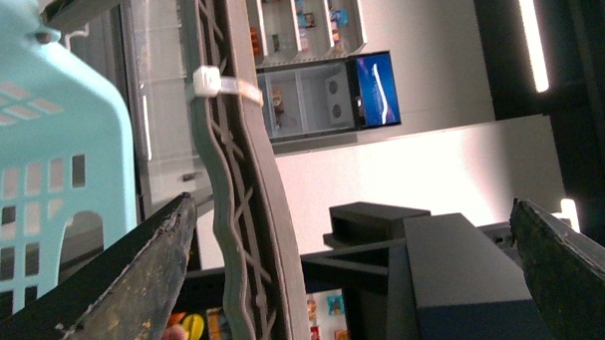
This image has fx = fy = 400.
Tell me which way, left or right, the TCP should go for the pale turquoise basket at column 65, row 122. left
depth from camera for the pale turquoise basket
Roughly is fine. about 0.28 m
